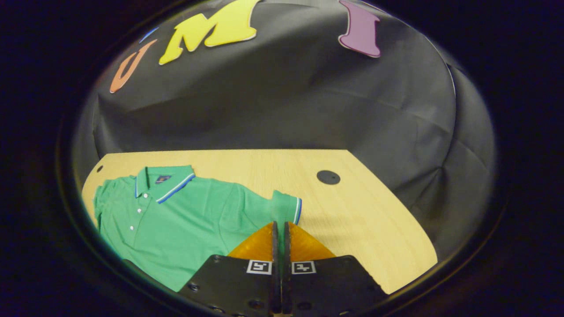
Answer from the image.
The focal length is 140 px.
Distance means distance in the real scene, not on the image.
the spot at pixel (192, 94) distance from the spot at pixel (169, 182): 27.5 centimeters
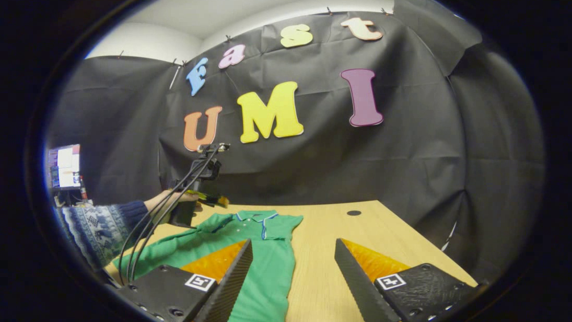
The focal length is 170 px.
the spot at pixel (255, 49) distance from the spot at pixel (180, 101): 73.6 centimeters
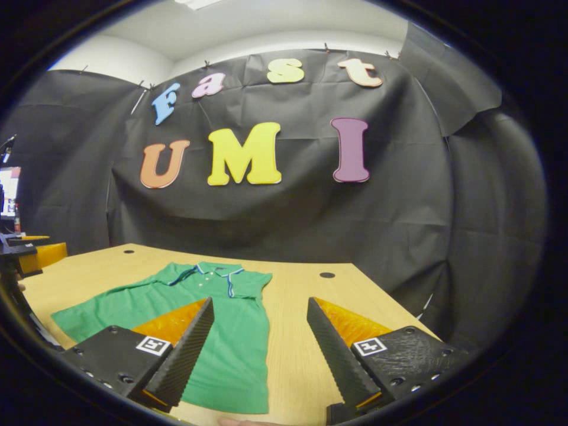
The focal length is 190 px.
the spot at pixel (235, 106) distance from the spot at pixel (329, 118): 47.2 centimeters
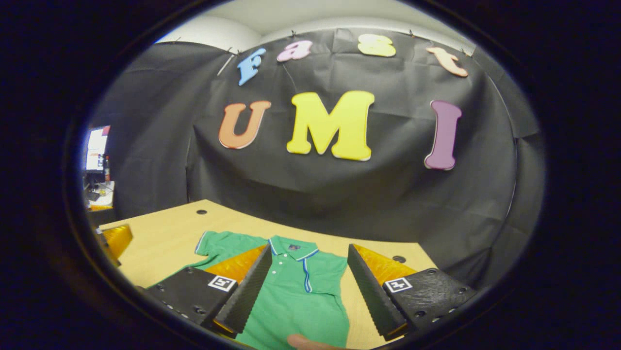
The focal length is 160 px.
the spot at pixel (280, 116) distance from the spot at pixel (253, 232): 59.3 centimeters
